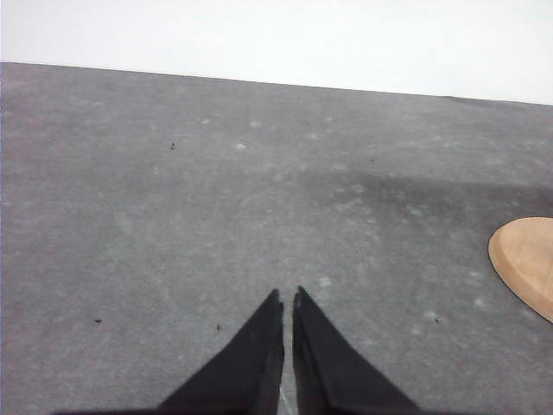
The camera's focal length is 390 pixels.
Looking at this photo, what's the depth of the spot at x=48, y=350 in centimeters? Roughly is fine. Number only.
22
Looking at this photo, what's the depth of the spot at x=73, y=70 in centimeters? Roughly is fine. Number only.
65
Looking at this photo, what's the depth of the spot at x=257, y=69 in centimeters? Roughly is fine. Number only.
70
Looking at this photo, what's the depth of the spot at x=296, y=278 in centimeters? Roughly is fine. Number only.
29
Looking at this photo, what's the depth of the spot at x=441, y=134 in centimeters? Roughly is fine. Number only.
58
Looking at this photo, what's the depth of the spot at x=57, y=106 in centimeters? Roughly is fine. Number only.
52
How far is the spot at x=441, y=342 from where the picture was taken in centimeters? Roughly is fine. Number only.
26
